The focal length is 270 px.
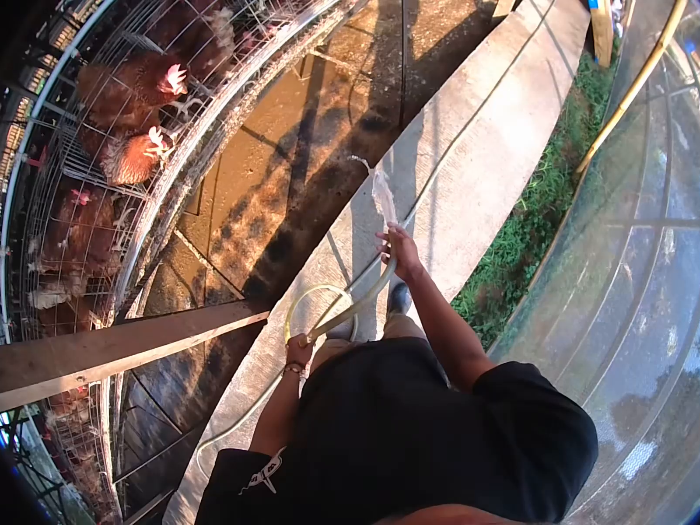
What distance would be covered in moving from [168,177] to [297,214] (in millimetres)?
1389

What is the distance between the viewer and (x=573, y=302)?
1895 mm

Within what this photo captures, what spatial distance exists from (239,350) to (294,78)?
234.0 centimetres

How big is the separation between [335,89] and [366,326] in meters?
1.866

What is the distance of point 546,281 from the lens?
65.59 inches

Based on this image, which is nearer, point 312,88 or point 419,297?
point 419,297

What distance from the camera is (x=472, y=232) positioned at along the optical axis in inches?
52.74

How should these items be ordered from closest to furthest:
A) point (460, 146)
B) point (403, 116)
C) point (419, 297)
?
point (419, 297) → point (460, 146) → point (403, 116)

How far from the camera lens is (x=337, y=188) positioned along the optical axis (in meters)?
1.848

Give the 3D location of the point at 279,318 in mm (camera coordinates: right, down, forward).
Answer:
(-389, 311, 1434)

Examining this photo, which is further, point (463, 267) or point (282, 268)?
point (282, 268)

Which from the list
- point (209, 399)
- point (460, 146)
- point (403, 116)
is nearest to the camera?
point (460, 146)

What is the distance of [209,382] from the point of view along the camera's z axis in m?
2.011

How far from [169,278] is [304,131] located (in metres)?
1.886

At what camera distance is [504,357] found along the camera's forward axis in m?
1.498

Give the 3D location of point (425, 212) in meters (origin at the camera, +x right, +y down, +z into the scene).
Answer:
(0.395, -0.261, 1.363)

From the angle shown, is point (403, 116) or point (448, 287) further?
point (403, 116)

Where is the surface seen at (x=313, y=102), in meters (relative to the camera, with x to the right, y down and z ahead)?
(-0.329, -1.345, 1.982)

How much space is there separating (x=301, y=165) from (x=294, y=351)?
1640 mm

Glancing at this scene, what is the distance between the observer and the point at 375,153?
1.797 meters

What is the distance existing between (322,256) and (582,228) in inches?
77.76

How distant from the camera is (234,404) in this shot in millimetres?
1528

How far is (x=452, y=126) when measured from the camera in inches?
52.29
